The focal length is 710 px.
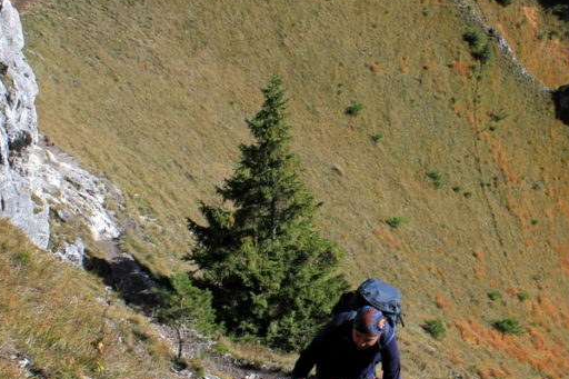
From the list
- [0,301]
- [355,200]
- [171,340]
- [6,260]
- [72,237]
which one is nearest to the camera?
[0,301]

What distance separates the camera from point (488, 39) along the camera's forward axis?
56.1 metres

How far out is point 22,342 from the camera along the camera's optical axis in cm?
604

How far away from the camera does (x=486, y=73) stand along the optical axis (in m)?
54.6

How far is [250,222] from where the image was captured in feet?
67.7

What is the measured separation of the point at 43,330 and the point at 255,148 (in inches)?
589

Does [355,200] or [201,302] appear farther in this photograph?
[355,200]

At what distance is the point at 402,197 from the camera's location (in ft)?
145

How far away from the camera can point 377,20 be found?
52.6m

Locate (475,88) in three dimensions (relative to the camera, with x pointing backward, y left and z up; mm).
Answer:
(-53583, -14763, 7857)

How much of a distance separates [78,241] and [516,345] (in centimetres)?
2756

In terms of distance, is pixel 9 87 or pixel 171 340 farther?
pixel 9 87

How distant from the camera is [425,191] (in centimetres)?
4594

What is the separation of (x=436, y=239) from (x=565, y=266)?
12187mm

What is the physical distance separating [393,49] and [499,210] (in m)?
14.2

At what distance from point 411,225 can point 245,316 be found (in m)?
25.1

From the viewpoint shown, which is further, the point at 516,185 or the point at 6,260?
the point at 516,185

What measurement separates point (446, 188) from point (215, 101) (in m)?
16.8

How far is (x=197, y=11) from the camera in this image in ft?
150

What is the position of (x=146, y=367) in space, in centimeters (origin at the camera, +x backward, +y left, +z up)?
(-873, 162, -213)

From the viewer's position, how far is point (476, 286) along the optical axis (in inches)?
1650

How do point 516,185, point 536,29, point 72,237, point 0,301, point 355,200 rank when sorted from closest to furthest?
point 0,301 → point 72,237 → point 355,200 → point 516,185 → point 536,29

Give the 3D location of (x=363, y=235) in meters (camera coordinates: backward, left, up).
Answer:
(-38.66, -4.40, -2.51)
